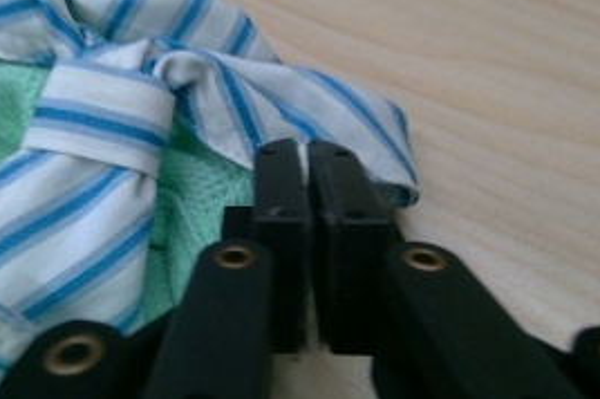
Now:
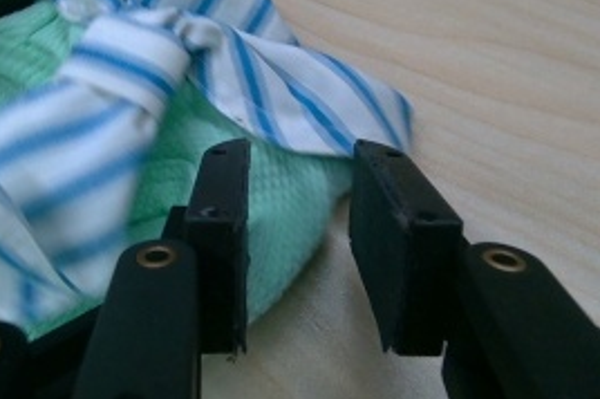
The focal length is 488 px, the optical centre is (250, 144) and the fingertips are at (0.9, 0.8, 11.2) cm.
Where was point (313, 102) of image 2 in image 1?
[309, 124]
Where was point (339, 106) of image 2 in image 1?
[336, 128]
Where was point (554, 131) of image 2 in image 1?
[563, 156]
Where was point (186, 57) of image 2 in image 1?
[172, 98]
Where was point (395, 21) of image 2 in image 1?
[393, 40]
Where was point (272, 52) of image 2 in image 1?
[259, 76]
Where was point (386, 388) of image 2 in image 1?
out of view
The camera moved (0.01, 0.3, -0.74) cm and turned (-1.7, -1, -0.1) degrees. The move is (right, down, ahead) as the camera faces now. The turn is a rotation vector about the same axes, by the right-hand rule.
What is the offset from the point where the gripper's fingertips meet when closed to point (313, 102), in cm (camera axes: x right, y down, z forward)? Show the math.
In image 1: (309, 124)
Lens distortion: small
With the camera's turn undone = (309, 124) rotated by (1.7, 1, 0.1) degrees = (318, 110)
Shift in y = 110 - 102 = 8 px, too small to triangulate
Depth by eye ≈ 11.3 cm
Right of the camera = (x - centre x) × depth / focal length = (313 - 250) × 11.3 / 488 = 1.5 cm
Down from the camera = (y - centre y) × depth / focal length = (102 - 144) × 11.3 / 488 = -1.0 cm
From the fingertips = (right, down, depth) - fingertips = (1.5, -1.0, 11.3) - (0.9, 0.8, 11.2) = (0.6, -1.8, 0.1) cm
Between the fingers? maybe
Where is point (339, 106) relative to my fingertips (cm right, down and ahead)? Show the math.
In image 1: (336, 128)
Lens distortion: small
With the camera's turn undone = (336, 128) rotated by (1.7, 1, 0.1) degrees = (345, 114)
Shift in y = 114 - 106 = 8 px, too small to triangulate
Depth by eye ≈ 11.4 cm
Right of the camera = (x - centre x) × depth / focal length = (339 - 250) × 11.4 / 488 = 2.1 cm
Down from the camera = (y - centre y) × depth / focal length = (106 - 144) × 11.4 / 488 = -0.9 cm
From the fingertips = (right, down, depth) - fingertips = (2.1, -0.9, 11.4) - (0.9, 0.8, 11.2) = (1.2, -1.7, 0.2) cm
Between the fingers? maybe
